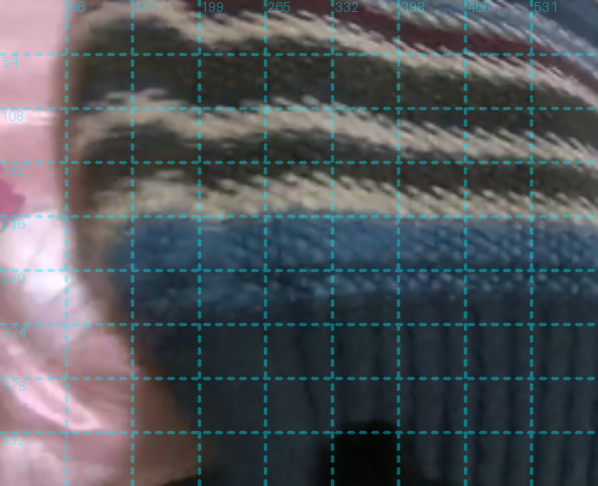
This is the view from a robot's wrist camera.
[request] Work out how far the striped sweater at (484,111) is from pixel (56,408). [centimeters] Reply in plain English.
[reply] Looks like 11cm.
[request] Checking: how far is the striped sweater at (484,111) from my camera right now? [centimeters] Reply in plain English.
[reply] The camera is 12cm from the striped sweater at (484,111).
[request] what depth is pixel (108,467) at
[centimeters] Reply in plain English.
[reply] Around 10cm.
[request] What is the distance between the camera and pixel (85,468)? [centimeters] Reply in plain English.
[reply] Its depth is about 10cm.
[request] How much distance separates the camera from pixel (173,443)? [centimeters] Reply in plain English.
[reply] Around 11cm.
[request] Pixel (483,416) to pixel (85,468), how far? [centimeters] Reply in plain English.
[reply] Roughly 8cm in a straight line.
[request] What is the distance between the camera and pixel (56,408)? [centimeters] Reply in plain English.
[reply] I'd say 10cm.
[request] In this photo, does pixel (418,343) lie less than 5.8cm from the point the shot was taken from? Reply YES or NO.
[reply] NO.
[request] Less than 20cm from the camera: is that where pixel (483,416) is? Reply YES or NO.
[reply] YES.
